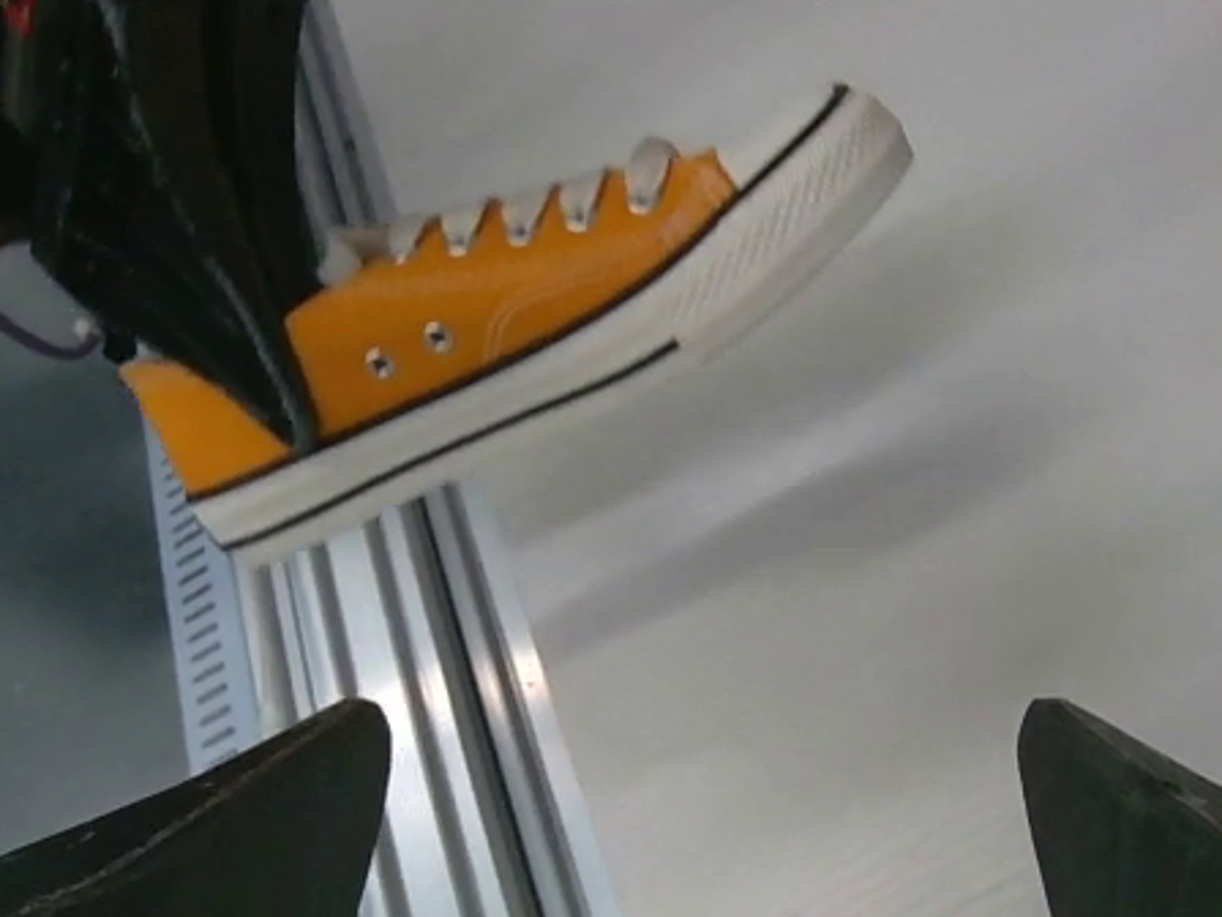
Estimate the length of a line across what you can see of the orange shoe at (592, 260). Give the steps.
Actual size ≈ 22.8 cm
Endpoints: (172, 463), (892, 116)
Size in the image = √((892 - 172)² + (463 - 116)²) = 799 px
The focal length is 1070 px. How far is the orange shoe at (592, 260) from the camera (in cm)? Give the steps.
Depth = focal length × actual size / size in the image = 1070 × 22.8 / 799 = 30.5 cm
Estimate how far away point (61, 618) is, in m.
0.530
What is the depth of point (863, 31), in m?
0.491
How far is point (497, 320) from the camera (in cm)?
28.5
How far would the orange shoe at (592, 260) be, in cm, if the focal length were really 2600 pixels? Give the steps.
Depth = focal length × actual size / size in the image = 2600 × 22.8 / 799 = 74.2 cm
